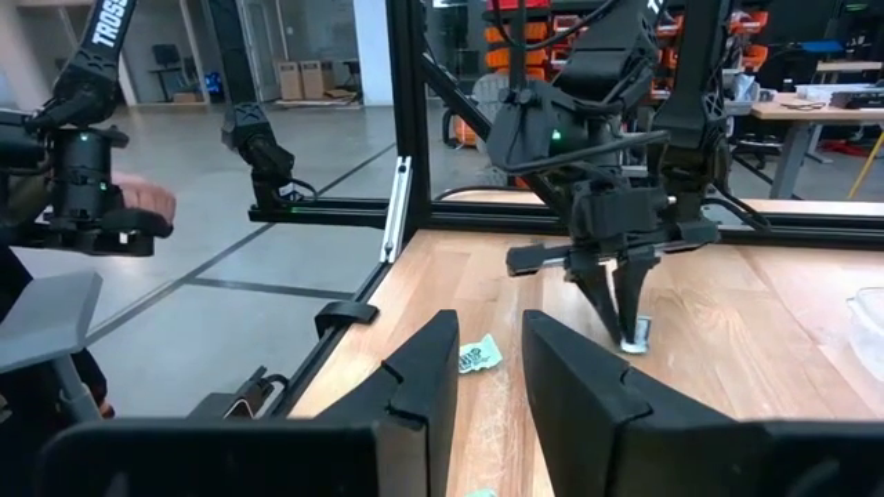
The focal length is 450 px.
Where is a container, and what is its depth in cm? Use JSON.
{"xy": [863, 347], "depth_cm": 36.5}
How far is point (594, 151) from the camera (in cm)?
35.1
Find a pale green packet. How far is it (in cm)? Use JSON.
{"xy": [479, 354], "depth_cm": 39.0}
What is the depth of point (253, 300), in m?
2.07
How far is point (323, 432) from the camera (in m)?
0.04
